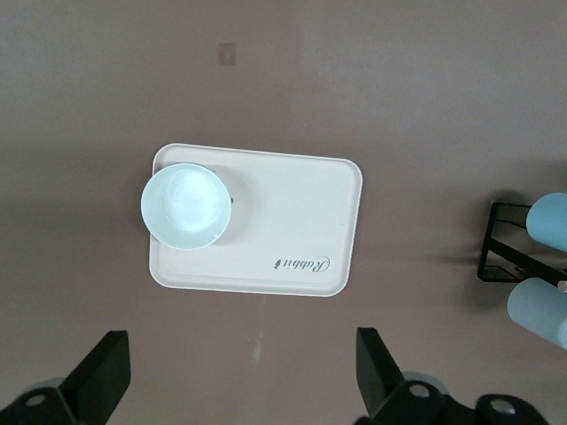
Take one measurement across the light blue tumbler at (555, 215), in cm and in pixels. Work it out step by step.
True size ~ 7.5 cm
Edge pixels: (555, 193), (555, 247)
Size in pixels = 247 - 193 = 54 px
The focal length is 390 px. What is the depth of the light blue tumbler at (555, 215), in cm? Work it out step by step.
Depth = focal length * true size / size in pixels = 390 * 7.5 / 54 = 54.2 cm
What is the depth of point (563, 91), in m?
0.58
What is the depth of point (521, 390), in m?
0.69
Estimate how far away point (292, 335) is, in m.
0.63
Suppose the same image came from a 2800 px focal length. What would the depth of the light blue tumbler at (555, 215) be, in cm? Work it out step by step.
Depth = focal length * true size / size in pixels = 2800 * 7.5 / 54 = 388.9 cm
